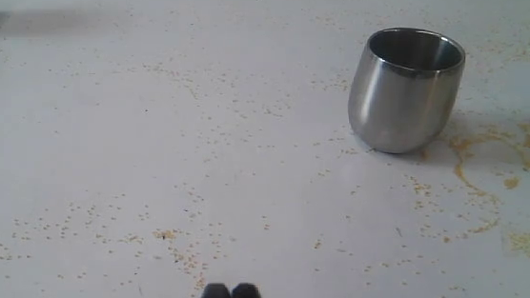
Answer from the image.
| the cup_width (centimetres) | 7 |
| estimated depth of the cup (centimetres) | 32 |
